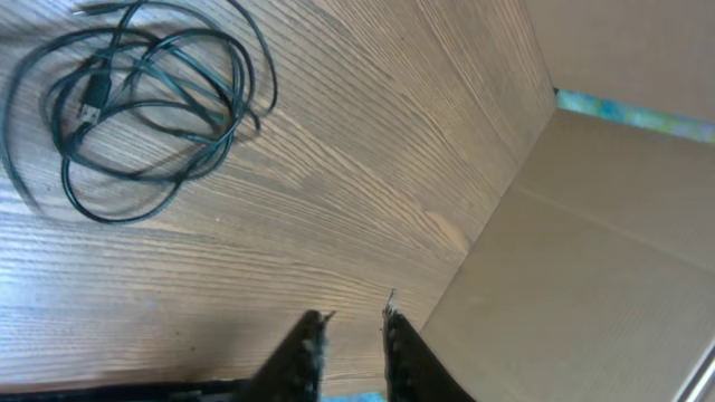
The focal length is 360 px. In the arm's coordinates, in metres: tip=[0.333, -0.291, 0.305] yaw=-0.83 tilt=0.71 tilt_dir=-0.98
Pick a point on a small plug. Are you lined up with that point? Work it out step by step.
Small plug: at (95, 96)
Spot straight below the gripper: (112, 88)
Gap right in the picture ≈ -0.013 m
Gap up in the picture ≈ -0.004 m
Picture right, in the arm's axes = (cos(yaw), sin(yaw)) = (cos(-0.83), sin(-0.83)) = (0.675, -0.738)
Picture up, in the arm's axes = (-sin(yaw), cos(yaw)) = (0.738, 0.675)
Move = gap right × picture right + gap up × picture up = -0.013 × (0.675, -0.738) + (-0.004) × (0.738, 0.675) = (-0.012, 0.007) m
Target = tip + move = (0.333, -0.291) + (-0.012, 0.007) = (0.321, -0.284) m
Length of the move = √((-0.012)² + 0.007²) = 0.014 m
Lined up (within 0.02 m)? 0.014 < 0.02, so yes
